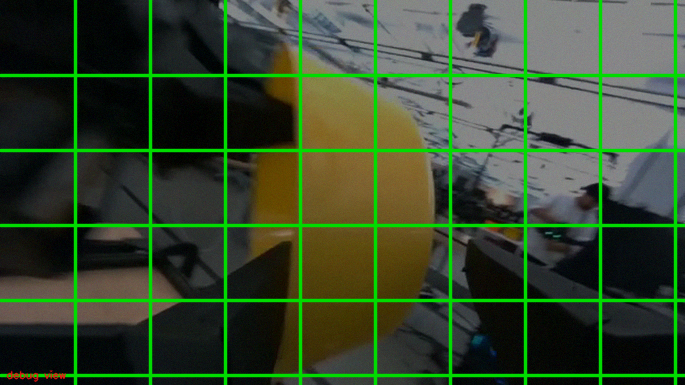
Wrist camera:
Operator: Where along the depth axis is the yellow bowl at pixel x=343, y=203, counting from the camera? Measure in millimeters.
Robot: 94 millimeters
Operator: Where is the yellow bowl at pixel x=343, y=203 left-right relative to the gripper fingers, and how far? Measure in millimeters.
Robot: left 11 millimeters
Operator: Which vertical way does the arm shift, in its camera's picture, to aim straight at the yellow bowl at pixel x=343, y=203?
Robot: up
